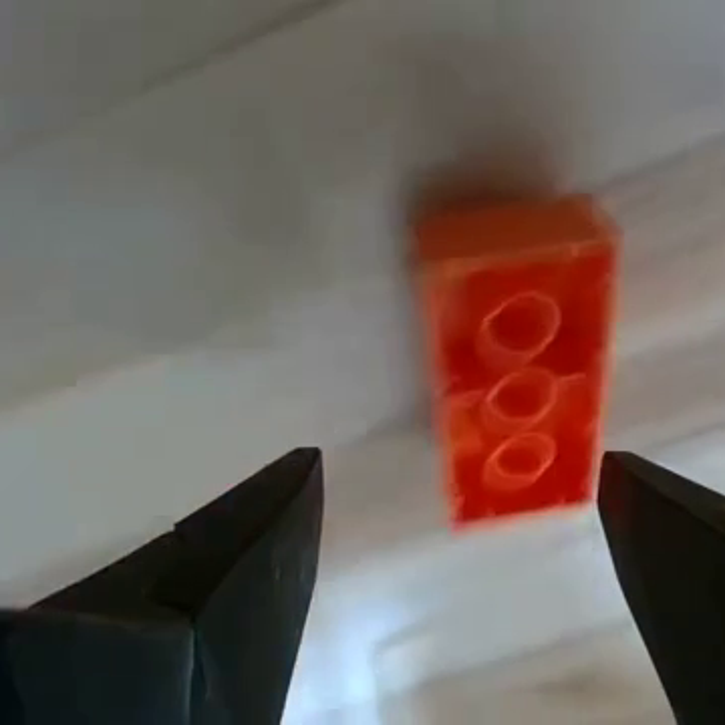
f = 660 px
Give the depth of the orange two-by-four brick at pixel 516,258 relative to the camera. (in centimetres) approx. 10 cm
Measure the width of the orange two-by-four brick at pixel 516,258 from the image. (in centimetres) approx. 3 cm
